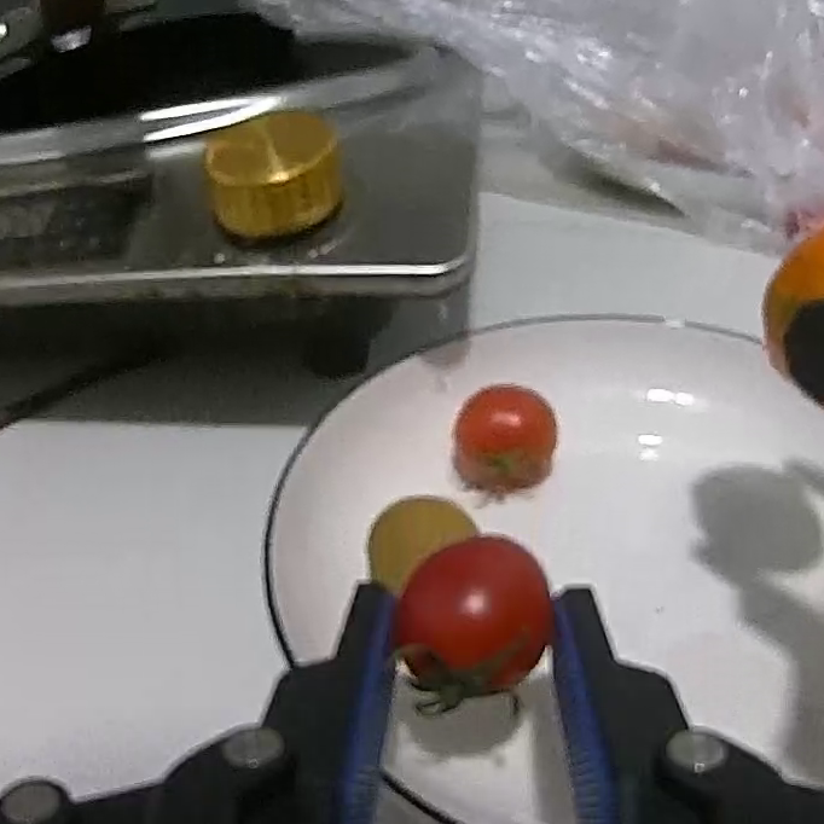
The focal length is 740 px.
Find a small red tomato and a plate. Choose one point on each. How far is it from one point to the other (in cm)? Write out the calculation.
Small red tomato: at (503, 433), depth ≈ 19.0 cm
Plate: at (811, 569), depth ≈ 17.6 cm
Gap in the image plane ≈ 8.8 cm
Depth gap = 19.0 − 17.6 = 1.4 cm
Total distance = √(gap in the image plane² + depth gap²) = √(8.8² + 1.4²) = 8.9 cm
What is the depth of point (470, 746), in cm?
13.5
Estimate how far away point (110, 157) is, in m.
0.237
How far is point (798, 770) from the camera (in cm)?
12.8
